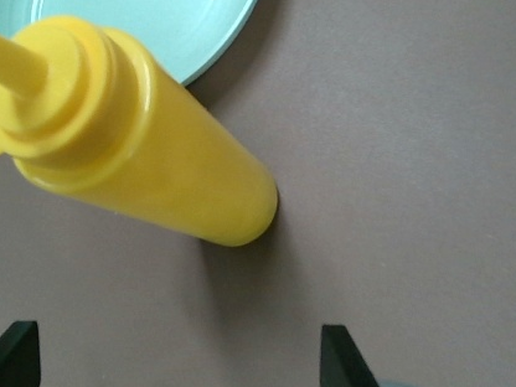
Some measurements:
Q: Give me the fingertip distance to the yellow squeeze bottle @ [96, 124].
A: ~3.5 inches
